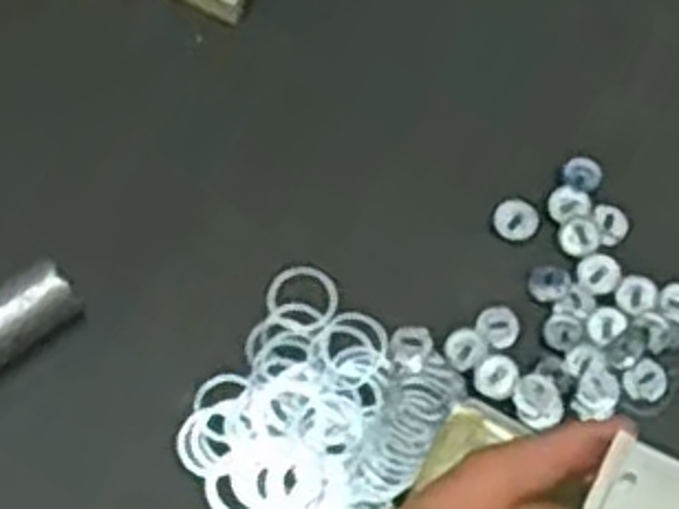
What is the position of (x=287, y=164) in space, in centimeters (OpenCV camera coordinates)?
(-1.9, -3.3, 49.6)

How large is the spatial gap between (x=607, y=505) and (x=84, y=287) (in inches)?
7.62

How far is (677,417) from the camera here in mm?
466

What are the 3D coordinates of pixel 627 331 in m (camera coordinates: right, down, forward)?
(0.098, 0.026, 0.470)

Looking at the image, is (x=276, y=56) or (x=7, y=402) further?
(x=276, y=56)

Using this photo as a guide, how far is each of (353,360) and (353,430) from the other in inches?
0.97

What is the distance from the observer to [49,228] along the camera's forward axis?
474 mm

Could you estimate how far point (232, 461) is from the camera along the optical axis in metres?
0.456

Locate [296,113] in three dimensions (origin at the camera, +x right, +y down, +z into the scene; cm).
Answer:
(-1.6, -5.2, 50.3)

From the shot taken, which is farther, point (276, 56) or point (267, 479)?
point (276, 56)

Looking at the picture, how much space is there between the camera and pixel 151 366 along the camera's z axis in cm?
46.4

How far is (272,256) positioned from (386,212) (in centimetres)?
4.4

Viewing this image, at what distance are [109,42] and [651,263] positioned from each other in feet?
0.696

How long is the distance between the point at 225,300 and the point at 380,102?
0.095 metres

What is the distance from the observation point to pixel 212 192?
489 mm

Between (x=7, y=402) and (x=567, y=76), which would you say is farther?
(x=567, y=76)

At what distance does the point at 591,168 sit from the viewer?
0.492 m

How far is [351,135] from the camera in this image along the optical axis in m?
0.498

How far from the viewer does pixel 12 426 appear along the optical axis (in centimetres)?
45.8

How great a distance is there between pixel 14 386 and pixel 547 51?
0.751 ft

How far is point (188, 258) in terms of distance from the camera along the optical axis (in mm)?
480
